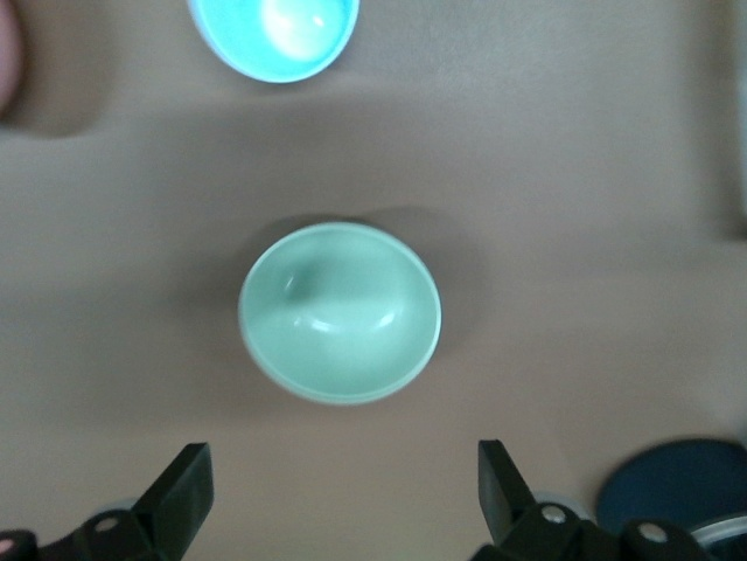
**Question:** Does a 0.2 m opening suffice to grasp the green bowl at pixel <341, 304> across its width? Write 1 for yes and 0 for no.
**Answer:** 1

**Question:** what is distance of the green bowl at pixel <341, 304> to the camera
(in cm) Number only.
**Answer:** 34.4

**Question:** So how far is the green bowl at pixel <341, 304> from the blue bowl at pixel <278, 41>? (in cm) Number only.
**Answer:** 18.3

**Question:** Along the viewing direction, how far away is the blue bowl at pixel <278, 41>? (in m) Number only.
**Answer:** 0.283

